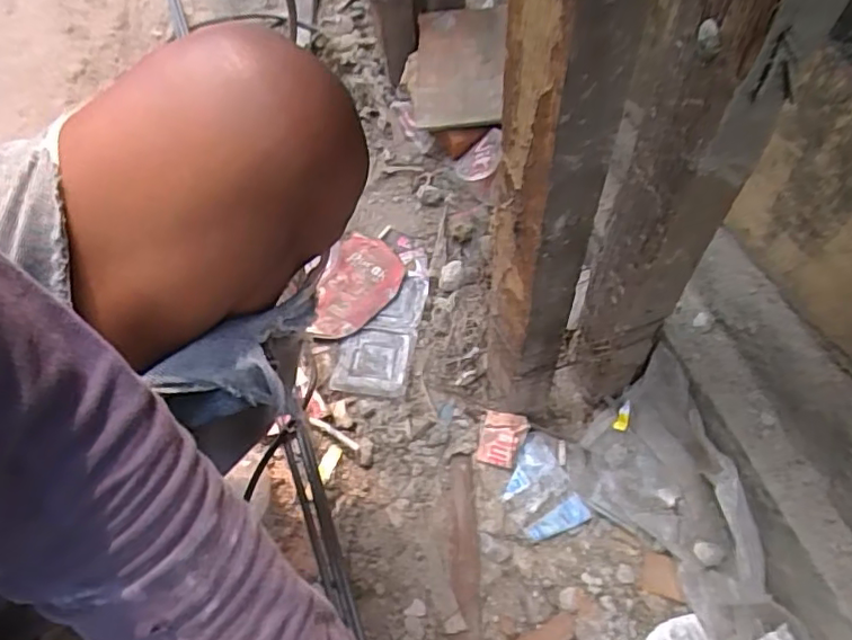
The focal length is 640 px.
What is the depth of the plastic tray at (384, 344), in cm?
70.8
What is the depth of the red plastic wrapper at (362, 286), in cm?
73.2
